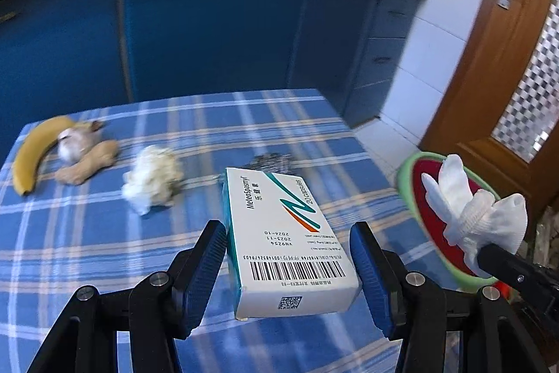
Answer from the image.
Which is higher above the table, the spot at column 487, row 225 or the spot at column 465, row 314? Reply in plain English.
It's the spot at column 465, row 314.
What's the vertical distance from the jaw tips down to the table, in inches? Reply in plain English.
The drop is 4 inches.
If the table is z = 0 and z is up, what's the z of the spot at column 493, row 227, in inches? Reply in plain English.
It's 5 inches up.
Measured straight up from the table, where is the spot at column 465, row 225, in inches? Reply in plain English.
It's 5 inches up.
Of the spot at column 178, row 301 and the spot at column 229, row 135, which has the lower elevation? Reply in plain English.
The spot at column 229, row 135 is lower.
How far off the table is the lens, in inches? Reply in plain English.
The camera is at 9 inches.
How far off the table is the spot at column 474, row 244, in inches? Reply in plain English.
Its height is 4 inches.
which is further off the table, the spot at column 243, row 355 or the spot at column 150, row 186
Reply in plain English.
It's the spot at column 150, row 186.
